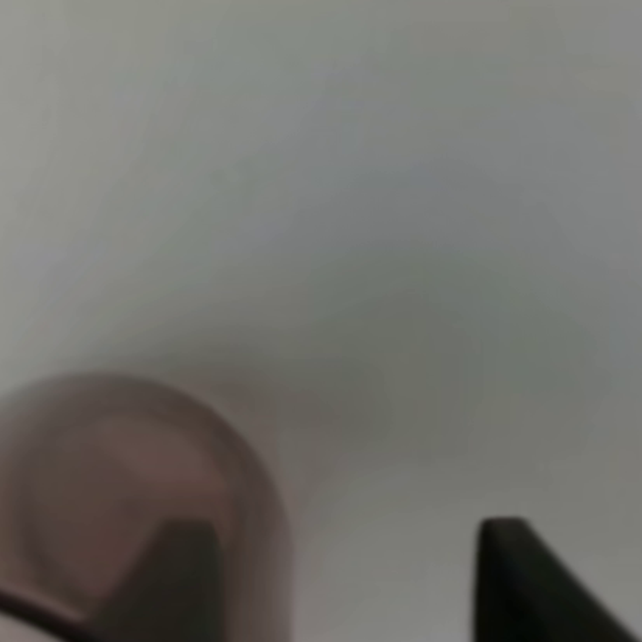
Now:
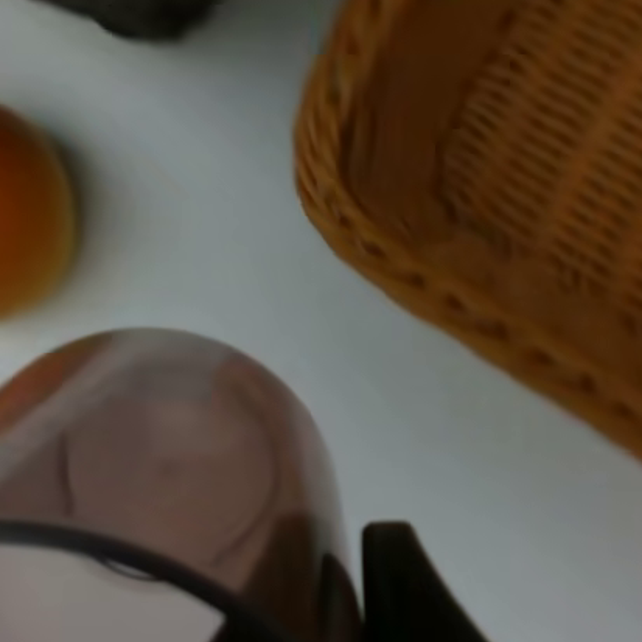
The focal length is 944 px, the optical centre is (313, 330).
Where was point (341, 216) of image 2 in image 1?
out of view
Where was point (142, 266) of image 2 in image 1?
out of view
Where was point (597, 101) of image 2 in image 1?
out of view
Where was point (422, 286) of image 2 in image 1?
out of view
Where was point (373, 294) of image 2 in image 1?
out of view
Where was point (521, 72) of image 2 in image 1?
out of view
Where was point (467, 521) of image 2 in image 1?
out of view
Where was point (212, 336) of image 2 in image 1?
out of view
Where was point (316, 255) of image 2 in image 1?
out of view
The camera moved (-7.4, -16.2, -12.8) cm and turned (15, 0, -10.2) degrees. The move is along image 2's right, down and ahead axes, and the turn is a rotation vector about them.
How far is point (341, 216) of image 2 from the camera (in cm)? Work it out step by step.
In image 1: out of view, so can't triangulate
Estimated depth ≈ 23.7 cm
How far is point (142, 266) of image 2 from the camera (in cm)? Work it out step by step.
In image 1: out of view, so can't triangulate
Estimated depth ≈ 32.0 cm
